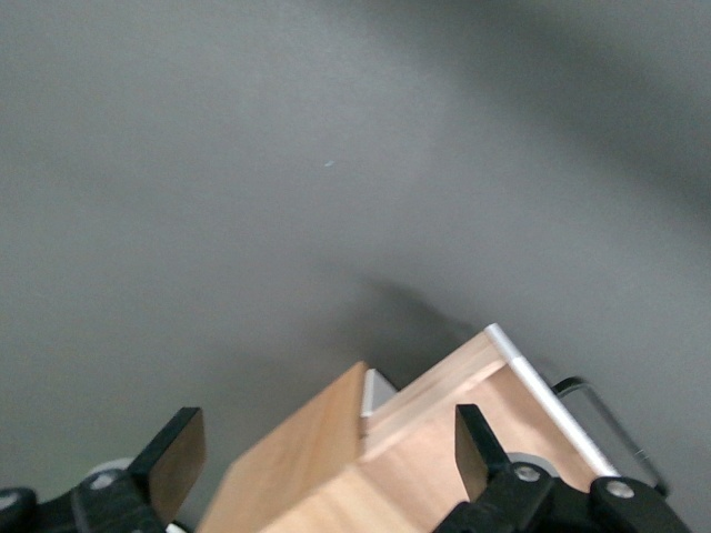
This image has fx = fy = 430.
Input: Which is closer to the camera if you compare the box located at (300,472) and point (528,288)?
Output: box located at (300,472)
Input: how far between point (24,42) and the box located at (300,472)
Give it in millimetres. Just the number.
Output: 570
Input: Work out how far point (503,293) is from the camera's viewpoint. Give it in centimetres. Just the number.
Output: 53.1
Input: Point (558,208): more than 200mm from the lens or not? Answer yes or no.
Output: yes
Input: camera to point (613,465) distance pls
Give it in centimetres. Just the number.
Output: 58.1
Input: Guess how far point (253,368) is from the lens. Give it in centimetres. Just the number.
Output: 58.1
